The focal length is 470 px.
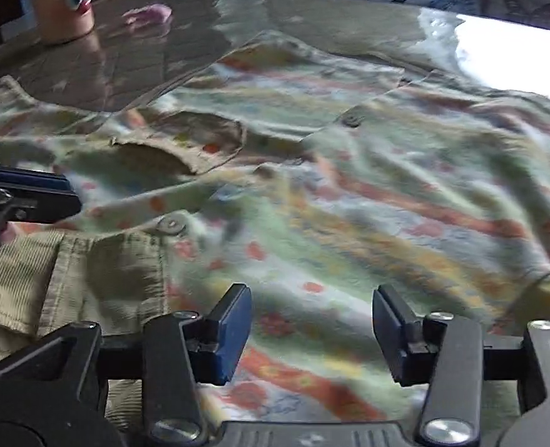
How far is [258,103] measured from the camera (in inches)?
14.09

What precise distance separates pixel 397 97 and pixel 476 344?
0.291m

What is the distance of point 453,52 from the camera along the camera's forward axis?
41.0 centimetres

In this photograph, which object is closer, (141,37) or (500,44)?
(500,44)

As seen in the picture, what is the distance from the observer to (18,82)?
46.8cm

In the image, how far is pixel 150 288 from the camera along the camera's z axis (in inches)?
7.84

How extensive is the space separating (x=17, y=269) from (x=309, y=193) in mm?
160

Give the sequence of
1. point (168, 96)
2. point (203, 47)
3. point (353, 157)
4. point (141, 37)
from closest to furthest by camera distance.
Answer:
1. point (353, 157)
2. point (168, 96)
3. point (203, 47)
4. point (141, 37)

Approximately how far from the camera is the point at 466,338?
0.278ft

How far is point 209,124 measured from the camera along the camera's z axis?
0.326 m

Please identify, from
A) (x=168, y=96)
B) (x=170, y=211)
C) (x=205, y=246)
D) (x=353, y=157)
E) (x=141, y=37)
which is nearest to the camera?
(x=205, y=246)

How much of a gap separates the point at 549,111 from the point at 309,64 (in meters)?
0.218

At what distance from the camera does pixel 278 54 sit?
0.411m

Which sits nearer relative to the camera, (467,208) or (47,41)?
(467,208)

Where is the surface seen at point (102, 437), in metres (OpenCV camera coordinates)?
(-0.024, 0.030, 0.056)

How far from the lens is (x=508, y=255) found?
197 mm

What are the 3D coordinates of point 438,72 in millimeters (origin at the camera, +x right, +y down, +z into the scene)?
(143, -132, 376)

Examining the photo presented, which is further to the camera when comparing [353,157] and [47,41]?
[47,41]

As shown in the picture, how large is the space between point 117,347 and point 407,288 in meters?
0.138

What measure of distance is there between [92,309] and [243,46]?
315 millimetres

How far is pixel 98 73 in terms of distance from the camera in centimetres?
44.7

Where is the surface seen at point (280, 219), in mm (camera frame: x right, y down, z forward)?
(3, -2, 239)

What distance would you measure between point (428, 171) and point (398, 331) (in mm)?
186
